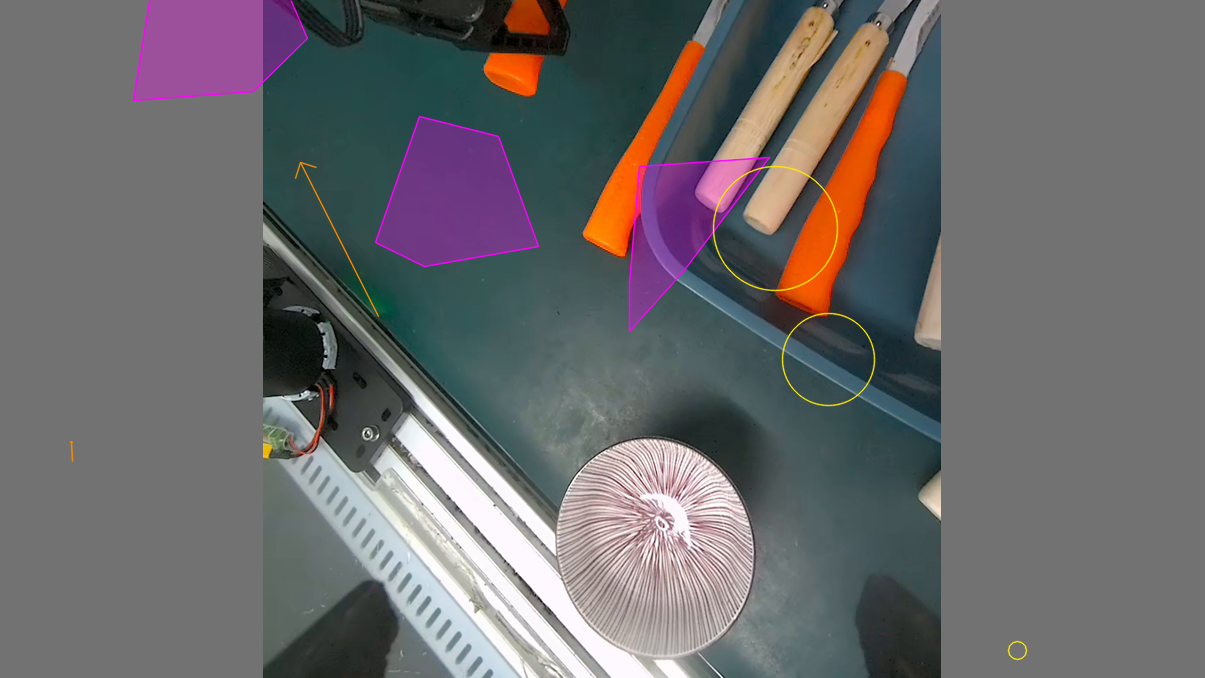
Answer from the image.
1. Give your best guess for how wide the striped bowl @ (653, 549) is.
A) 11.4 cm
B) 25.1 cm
A
